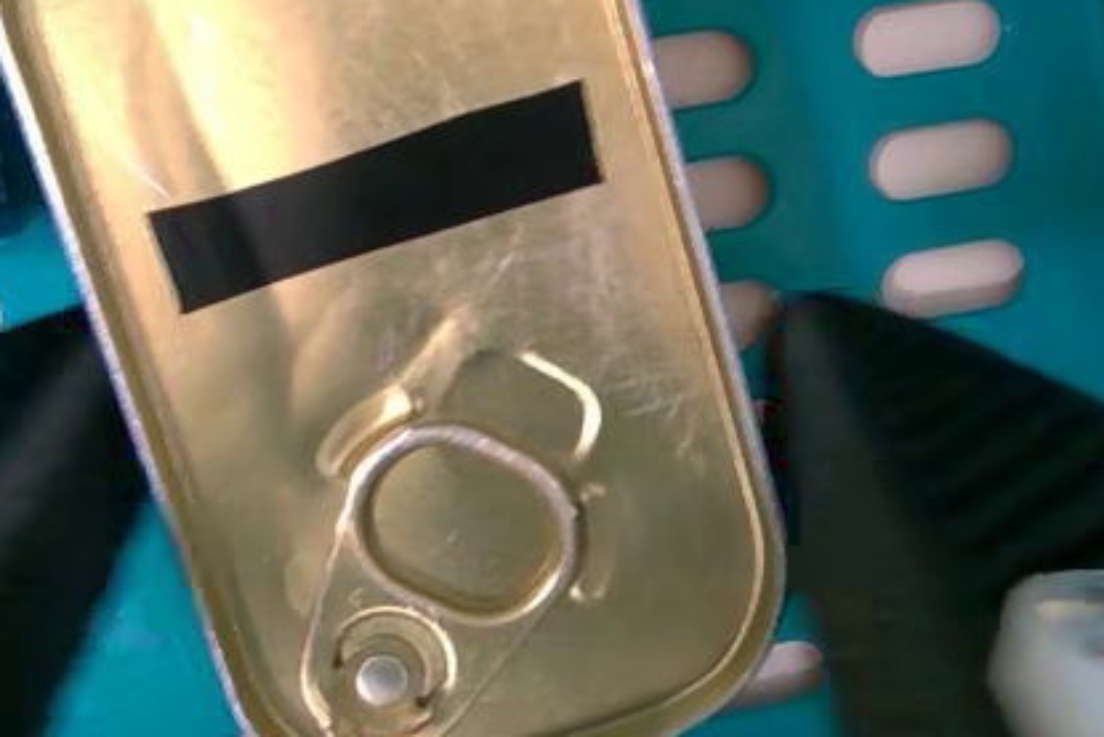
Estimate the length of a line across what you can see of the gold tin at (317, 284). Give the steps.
True span ≈ 5.6 cm
Edge pixels: (106, 345), (682, 181)
Apparent span = √((682 − 106)² + (345 − 181)²) = 599 px
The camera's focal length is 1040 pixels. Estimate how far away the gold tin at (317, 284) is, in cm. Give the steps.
Distance = focal length × true span / apparent span = 1040 × 5.6 / 599 = 9.7 cm
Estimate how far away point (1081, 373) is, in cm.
15.5
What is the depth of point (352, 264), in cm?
9.8
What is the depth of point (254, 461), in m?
0.100
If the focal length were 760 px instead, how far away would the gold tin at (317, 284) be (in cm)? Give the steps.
Distance = focal length × true span / apparent span = 760 × 5.6 / 599 = 7.1 cm
